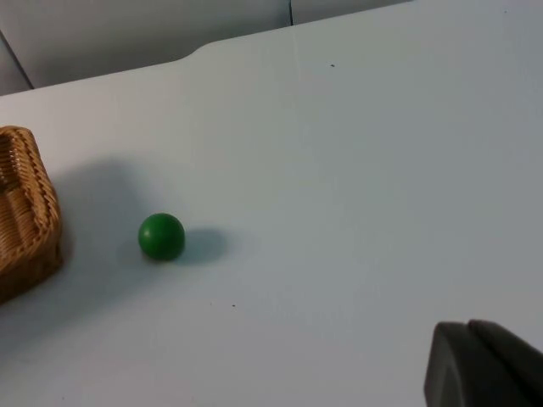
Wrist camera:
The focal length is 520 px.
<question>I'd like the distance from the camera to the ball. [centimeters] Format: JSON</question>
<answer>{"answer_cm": 47.4}</answer>
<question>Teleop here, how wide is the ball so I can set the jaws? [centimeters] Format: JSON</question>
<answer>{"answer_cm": 4.3}</answer>
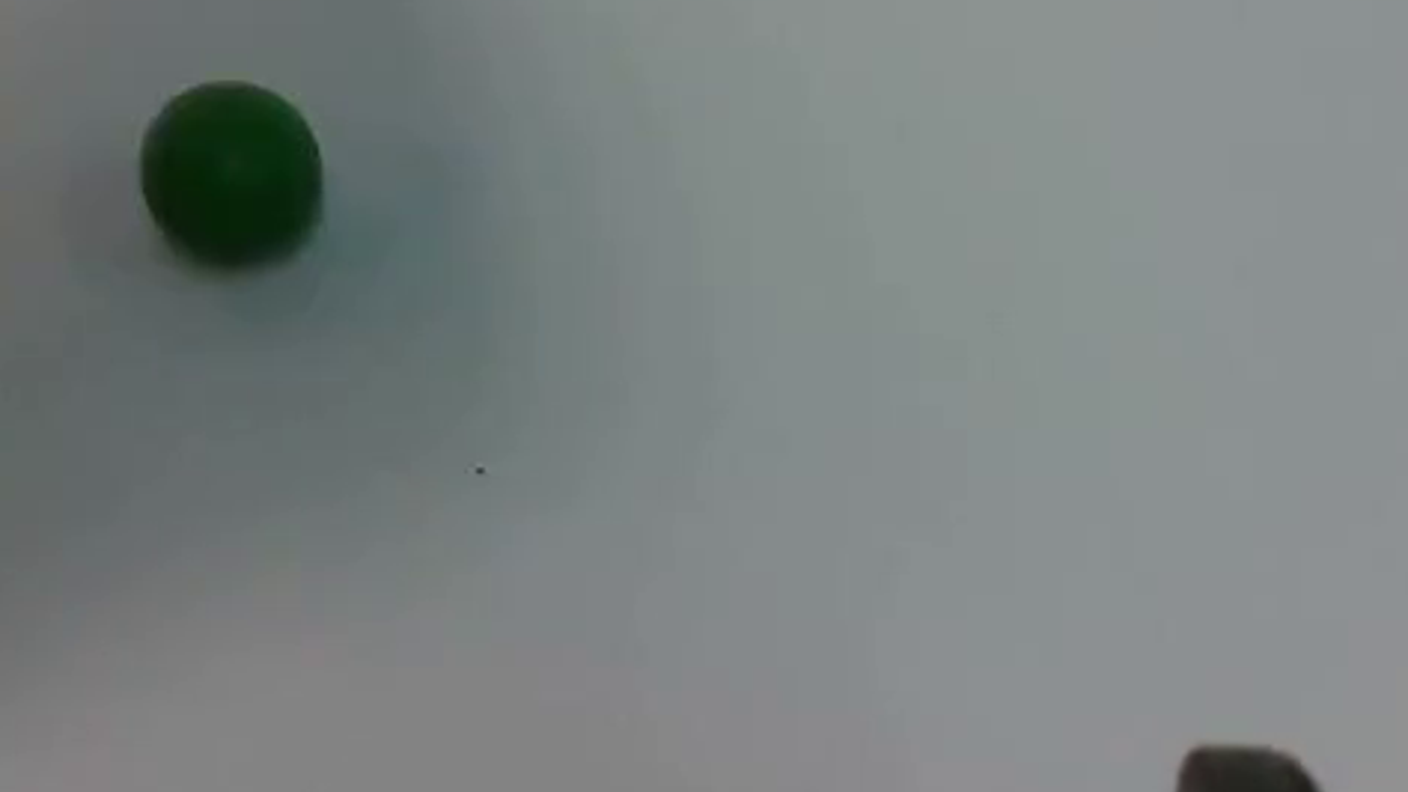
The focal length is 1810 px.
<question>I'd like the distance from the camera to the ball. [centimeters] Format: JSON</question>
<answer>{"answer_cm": 43.5}</answer>
